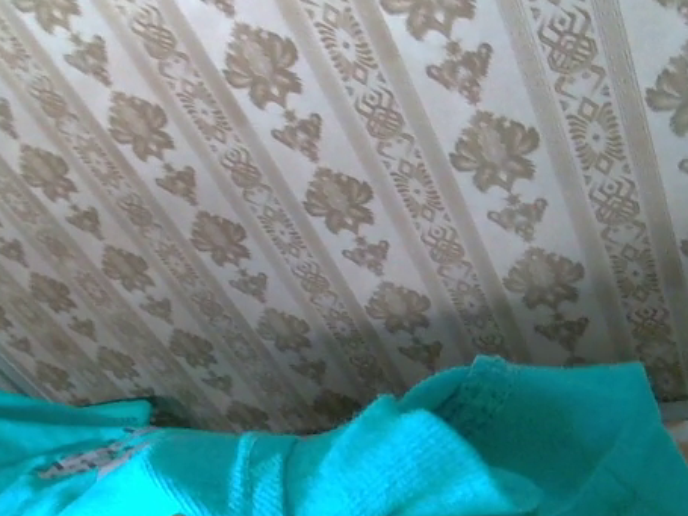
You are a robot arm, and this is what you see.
(1) What distance is the spot at pixel (452, 126) from the camera at in centimeters?
Solution: 46.6
(2) checking depth order, the spot at pixel (92, 320) or the spot at pixel (109, 68) nearer the camera?
Solution: spot at pixel (109, 68)
(3) Okay, the spot at pixel (542, 114) versus the spot at pixel (34, 323): which one's closer to the camera?
Solution: spot at pixel (542, 114)
(4) What depth would a depth sensor at the camera report for the spot at pixel (68, 49) in centimeters?
Solution: 49.6
(5) If I'm looking through this camera, how far away is the spot at pixel (50, 200) in centimeters?
Solution: 62.0
(6) Please estimate how far the spot at pixel (34, 323) lies from the spot at pixel (50, 200). Report lengths in centimeters.
Solution: 24.5
